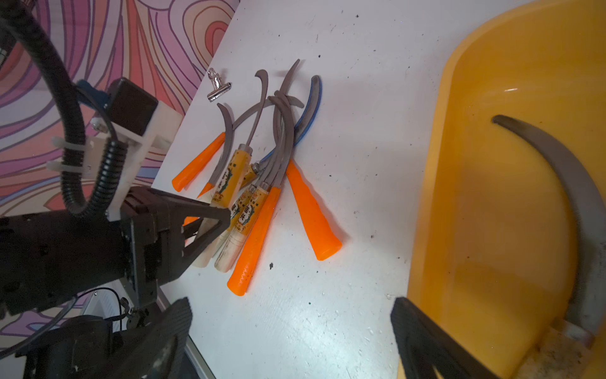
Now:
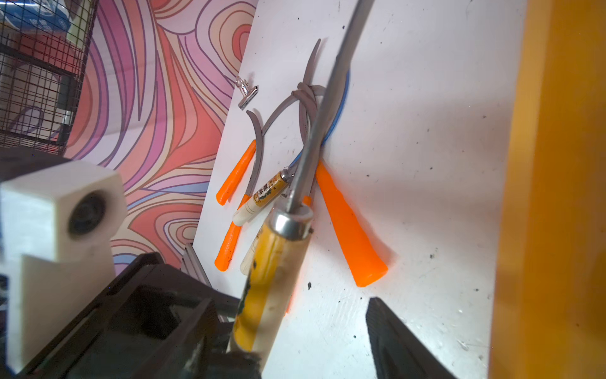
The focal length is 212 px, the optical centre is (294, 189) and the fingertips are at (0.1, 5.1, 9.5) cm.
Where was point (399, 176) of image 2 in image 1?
[354, 178]
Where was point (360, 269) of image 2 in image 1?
[320, 246]
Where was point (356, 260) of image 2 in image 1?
[317, 239]
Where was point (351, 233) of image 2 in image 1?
[314, 218]
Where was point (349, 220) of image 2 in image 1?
[313, 208]
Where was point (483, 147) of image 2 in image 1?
[409, 164]
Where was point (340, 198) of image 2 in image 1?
[306, 191]
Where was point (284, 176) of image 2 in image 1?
[255, 169]
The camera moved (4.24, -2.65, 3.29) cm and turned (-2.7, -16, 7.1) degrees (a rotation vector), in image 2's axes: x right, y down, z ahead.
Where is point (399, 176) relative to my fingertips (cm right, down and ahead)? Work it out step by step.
In image 1: (354, 178)
Lens distortion: small
With the camera's turn undone = (354, 178) rotated by (2.7, 16, -7.1) degrees = (423, 153)
Disparity in x = 423 - 399 = 24 px
Pixels from centre = 423 - 294 = 129 px
Depth = (focal length * move right - pixels from centre * move ahead) / disparity = (212 * 4.24 - 129 * 3.29) / 24 = (898.88 - 424.41) / 24 = 474.47 / 24 = 19.8 cm
Right of the camera = (x - centre x) * depth / focal length = (399 - 294) * 19.8 / 212 = 9.8 cm
Down from the camera = (y - centre y) * depth / focal length = (176 - 189) * 19.8 / 212 = -1.2 cm
From the fingertips = (right, down, depth) - fingertips = (9.8, -1.2, 19.8) - (0.1, 5.1, 9.5) = (9.7, -6.3, 10.3) cm
Between the fingers? no
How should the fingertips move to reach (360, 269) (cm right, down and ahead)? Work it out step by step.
In image 1: (320, 246)
Lens distortion: small
With the camera's turn undone = (320, 246) rotated by (2.7, 16, -7.1) degrees = (390, 232)
Disparity in y = 232 - 269 = -37 px
Pixels from centre = 232 - 189 = 43 px
Depth = (focal length * move down - pixels from centre * move ahead) / disparity = (212 * (-2.65) - 43 * 3.29) / (-37) = (-561.8 - 141.47) / (-37) = -703.27 / (-37) = 19.0 cm
Right of the camera: about 6.0 cm
Down from the camera: about 6.7 cm
From the fingertips = (right, down, depth) - fingertips = (6.0, 6.7, 19.0) - (0.1, 5.1, 9.5) = (5.9, 1.6, 9.5) cm
Between the fingers? no
